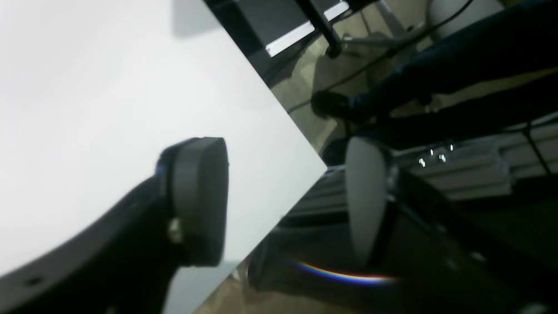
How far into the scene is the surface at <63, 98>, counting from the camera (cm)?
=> Looks like 21.0 cm.
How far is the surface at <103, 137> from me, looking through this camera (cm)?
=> It's roughly 21.5 cm from the lens.
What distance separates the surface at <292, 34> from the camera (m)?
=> Roughly 0.879 m.
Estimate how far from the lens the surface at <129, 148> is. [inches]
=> About 8.7 in from the camera.
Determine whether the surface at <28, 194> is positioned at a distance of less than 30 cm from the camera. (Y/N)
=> Y
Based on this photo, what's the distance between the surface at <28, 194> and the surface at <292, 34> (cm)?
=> Looks like 80.3 cm.
